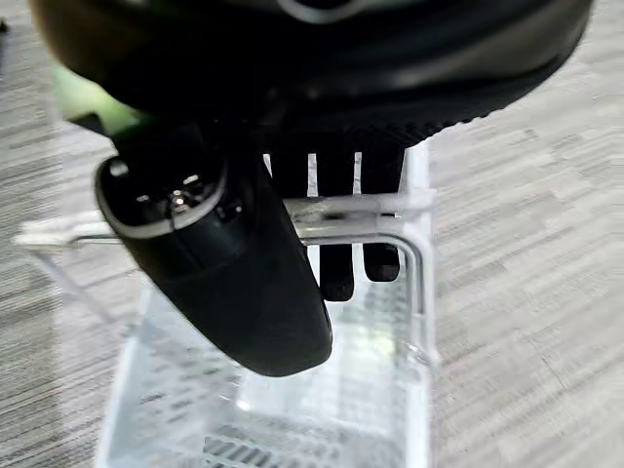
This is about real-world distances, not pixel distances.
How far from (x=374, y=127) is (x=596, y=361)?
82.5 cm

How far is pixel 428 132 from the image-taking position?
72 millimetres

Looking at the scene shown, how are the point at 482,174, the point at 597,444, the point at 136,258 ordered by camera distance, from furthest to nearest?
the point at 482,174
the point at 597,444
the point at 136,258

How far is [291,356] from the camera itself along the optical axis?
0.289ft

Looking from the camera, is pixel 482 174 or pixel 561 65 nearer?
pixel 561 65

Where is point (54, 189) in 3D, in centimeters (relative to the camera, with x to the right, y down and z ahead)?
(-74.9, -15.6, 85.7)

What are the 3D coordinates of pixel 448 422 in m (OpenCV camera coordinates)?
(0.258, 0.336, 0.549)

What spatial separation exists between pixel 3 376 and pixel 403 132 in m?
0.888

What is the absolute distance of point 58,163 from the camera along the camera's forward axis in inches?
35.90

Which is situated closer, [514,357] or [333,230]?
[333,230]

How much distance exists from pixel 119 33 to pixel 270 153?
4.1 centimetres

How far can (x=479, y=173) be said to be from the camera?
2.873 ft

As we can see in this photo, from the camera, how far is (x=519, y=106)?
3.418ft

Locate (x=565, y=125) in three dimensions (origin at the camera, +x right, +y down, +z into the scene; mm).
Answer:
(856, -397, 985)

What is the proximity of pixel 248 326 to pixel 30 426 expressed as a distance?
77.5 centimetres

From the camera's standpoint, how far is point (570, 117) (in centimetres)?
100.6

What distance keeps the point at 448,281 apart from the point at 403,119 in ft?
2.331

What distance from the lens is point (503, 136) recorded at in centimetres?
95.8

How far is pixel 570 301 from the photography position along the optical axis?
663 millimetres

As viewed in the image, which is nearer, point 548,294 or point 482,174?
point 548,294

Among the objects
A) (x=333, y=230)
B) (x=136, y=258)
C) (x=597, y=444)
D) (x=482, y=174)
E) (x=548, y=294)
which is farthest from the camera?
(x=482, y=174)

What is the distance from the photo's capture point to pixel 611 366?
591mm

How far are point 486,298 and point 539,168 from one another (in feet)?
1.644
